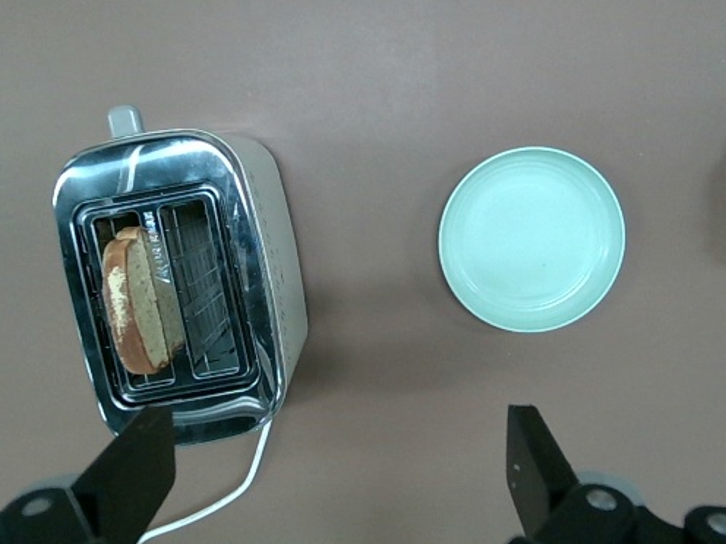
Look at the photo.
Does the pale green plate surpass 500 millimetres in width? no
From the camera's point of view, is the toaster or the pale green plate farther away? the pale green plate
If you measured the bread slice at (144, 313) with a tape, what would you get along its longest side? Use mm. ~106 millimetres
